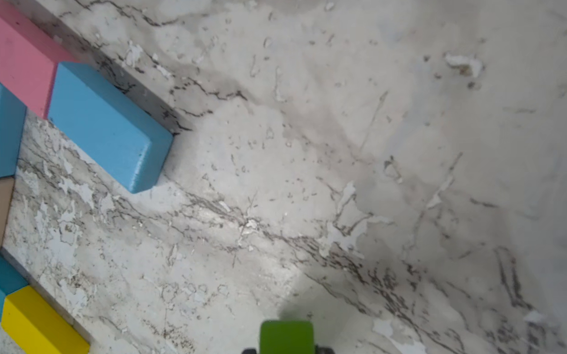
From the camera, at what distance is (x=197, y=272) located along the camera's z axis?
15.0 centimetres

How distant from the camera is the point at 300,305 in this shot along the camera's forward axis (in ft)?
0.437

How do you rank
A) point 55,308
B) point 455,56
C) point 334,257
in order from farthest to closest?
point 55,308
point 334,257
point 455,56

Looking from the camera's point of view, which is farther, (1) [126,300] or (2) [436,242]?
(1) [126,300]

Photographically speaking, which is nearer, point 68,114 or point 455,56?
point 455,56

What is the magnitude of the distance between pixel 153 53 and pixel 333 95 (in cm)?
8.1

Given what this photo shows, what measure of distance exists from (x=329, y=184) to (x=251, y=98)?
0.146 feet

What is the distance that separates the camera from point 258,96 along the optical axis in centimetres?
12.2

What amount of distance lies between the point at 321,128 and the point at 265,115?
2.3 centimetres

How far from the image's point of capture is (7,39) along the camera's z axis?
14.3cm

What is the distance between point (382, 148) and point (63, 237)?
0.188m

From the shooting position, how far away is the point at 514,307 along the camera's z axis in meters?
0.105

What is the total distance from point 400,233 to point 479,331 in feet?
0.144

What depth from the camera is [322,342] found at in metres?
0.133

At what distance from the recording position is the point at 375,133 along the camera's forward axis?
0.110m

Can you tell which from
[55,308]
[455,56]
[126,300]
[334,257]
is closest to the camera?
[455,56]

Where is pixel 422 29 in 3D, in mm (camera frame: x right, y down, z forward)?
(44, -43, 100)

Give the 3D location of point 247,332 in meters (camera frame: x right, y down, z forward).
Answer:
(-0.018, 0.072, 0.147)

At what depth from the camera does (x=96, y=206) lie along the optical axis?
166 millimetres

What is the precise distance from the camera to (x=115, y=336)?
0.597 feet

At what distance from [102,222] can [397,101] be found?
15.9 centimetres

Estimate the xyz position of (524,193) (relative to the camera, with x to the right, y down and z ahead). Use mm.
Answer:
(77, 5, 98)

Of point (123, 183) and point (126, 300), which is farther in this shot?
point (126, 300)
